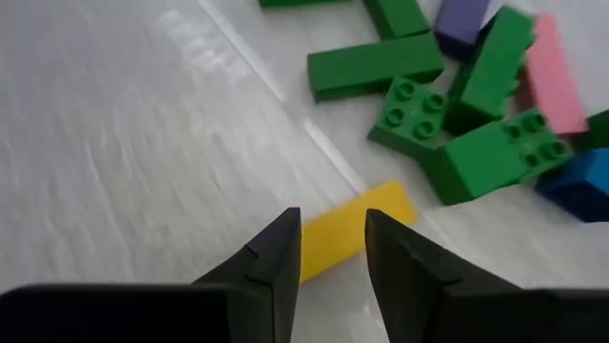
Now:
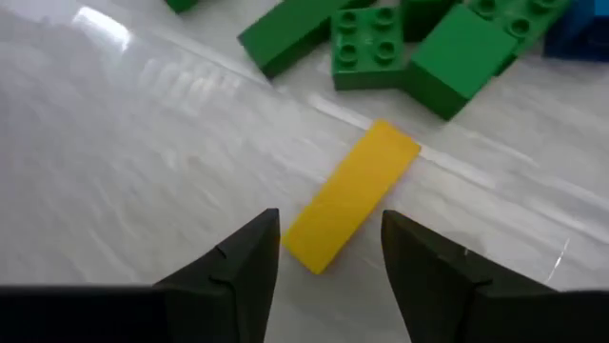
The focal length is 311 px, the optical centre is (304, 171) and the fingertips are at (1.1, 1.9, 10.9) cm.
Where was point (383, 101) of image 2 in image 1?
[402, 165]
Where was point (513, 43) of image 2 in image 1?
[522, 171]
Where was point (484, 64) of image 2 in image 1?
[496, 177]
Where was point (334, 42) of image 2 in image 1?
[387, 100]
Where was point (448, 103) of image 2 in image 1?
[453, 192]
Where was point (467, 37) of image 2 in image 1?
[492, 150]
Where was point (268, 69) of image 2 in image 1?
[320, 93]
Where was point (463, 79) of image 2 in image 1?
[476, 181]
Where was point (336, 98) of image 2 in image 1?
[363, 143]
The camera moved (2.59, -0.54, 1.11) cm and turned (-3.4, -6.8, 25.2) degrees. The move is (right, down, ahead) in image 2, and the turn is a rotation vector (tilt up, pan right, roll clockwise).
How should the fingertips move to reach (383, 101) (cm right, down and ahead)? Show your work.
In image 1: (402, 165)
Lens distortion: small
Corrected for the turn = (402, 165) rotated by (3.4, 6.8, -25.2) degrees = (427, 95)
Shift in x = 427 - 383 = 44 px
Pixels from centre = 427 - 304 = 123 px
Depth = (focal length * move right - pixels from centre * move ahead) / shift = (311 * 2.59 - 123 * 1.11) / 44 = (805.49 - 136.53) / 44 = 668.96 / 44 = 15.2 cm
Right of the camera = (x - centre x) * depth / focal length = (383 - 304) * 15.2 / 311 = 3.9 cm
Down from the camera = (y - centre y) * depth / focal length = (101 - 171) * 15.2 / 311 = -3.4 cm
Offset = (right, down, depth) - fingertips = (3.9, -3.4, 15.2) - (1.1, 1.9, 10.9) = (2.8, -5.3, 4.3) cm
Would the fingertips close on that exact spot? no
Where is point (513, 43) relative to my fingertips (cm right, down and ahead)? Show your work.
In image 1: (522, 171)
Lens distortion: small
Corrected for the turn = (522, 171) rotated by (3.4, 6.8, -25.2) degrees = (556, 41)
Shift in x = 556 - 513 = 43 px
Pixels from centre = 556 - 304 = 252 px
Depth = (focal length * move right - pixels from centre * move ahead) / shift = (311 * 2.59 - 252 * 1.11) / 43 = (805.49 - 279.72) / 43 = 525.77 / 43 = 12.2 cm
Right of the camera = (x - centre x) * depth / focal length = (513 - 304) * 12.2 / 311 = 8.2 cm
Down from the camera = (y - centre y) * depth / focal length = (43 - 171) * 12.2 / 311 = -5.0 cm
Offset = (right, down, depth) - fingertips = (8.2, -5.0, 12.2) - (1.1, 1.9, 10.9) = (7.1, -6.9, 1.3) cm
Would the fingertips close on that exact spot? no
